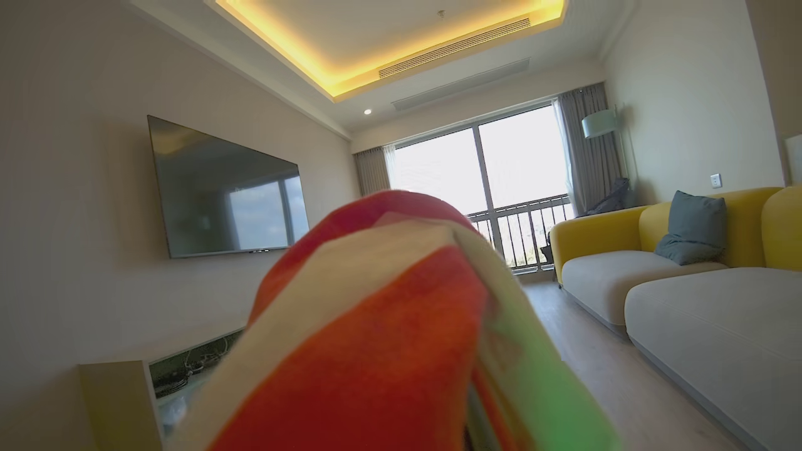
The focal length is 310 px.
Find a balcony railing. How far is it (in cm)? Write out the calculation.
Pixel: (514, 226)
Edge pixels: (518, 204), (532, 270)
Size in pixels = sqrt((532 - 518)^2 + (270 - 204)^2) = 67 px
Actual size: about 70.9 cm
Distance from the camera = focal length * actual size / size in pixels = 310 * 70.9 / 67 = 328.0 cm
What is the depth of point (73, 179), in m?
1.197
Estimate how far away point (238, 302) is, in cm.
182.4
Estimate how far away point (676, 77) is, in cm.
186.3
